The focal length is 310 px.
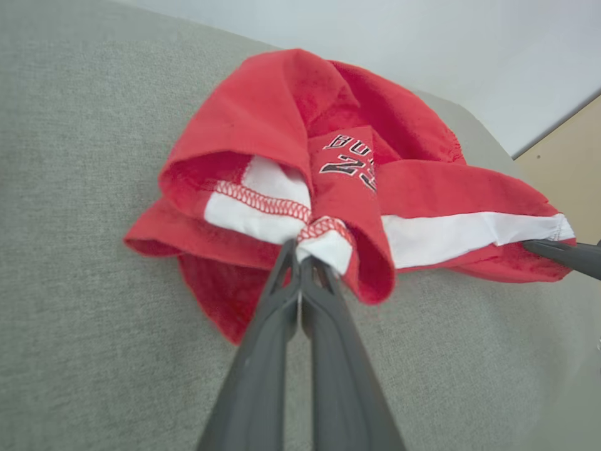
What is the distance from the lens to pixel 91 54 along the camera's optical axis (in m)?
0.195

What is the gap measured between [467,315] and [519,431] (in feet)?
0.339

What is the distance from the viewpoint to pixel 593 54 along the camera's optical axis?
865 millimetres

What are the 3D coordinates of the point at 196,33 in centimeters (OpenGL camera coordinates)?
(-9.8, 18.1, -27.9)

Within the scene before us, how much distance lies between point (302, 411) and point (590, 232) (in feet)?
4.483

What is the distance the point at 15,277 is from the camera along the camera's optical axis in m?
0.115

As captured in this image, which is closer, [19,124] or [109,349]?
[109,349]

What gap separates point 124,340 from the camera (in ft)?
0.408

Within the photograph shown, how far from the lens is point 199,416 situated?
0.127 m

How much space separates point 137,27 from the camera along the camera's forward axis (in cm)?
24.0

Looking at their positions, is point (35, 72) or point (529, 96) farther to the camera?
point (529, 96)

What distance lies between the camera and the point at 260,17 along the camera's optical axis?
18.57 inches

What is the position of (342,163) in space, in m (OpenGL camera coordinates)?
(0.020, 0.031, -0.153)

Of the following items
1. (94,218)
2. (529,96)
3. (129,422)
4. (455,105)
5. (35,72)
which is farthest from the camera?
(529,96)

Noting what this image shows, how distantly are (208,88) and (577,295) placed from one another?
0.510m

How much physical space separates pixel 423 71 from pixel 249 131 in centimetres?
75.8

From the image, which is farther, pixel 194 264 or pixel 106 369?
pixel 194 264

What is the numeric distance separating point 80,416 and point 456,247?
231 millimetres

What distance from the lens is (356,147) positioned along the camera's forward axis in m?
0.174

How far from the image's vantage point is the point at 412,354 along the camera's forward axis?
201 mm

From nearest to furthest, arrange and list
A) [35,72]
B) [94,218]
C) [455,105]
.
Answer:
[94,218]
[35,72]
[455,105]

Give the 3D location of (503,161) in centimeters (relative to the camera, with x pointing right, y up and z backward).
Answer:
(34.2, 10.8, -51.5)

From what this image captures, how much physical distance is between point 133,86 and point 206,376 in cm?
18.1
